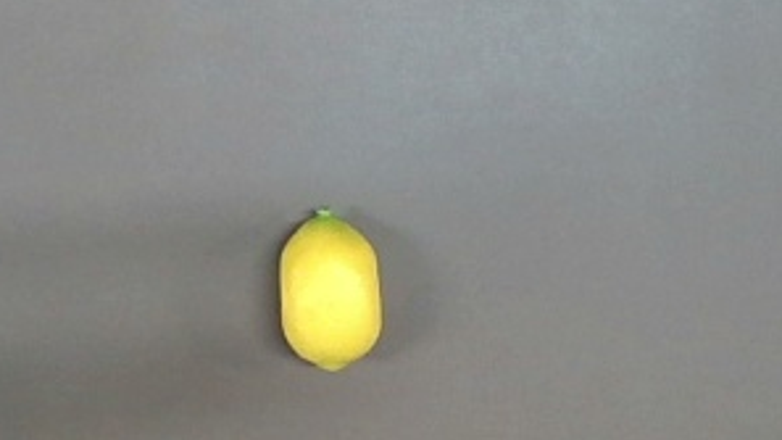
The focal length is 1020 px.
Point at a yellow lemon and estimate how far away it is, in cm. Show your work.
Location: (333, 291)
Opposite edges: (323, 212), (335, 369)
Span in pixels = √((335 − 323)² + (369 − 212)²) = 157 px
Physical span ≈ 9.0 cm
Depth = focal length × physical span ÷ span in pixels = 1020 × 9.0 ÷ 157 = 58.5 cm
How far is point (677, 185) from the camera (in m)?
0.616
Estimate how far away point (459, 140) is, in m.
0.615
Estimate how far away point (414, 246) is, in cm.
62.1
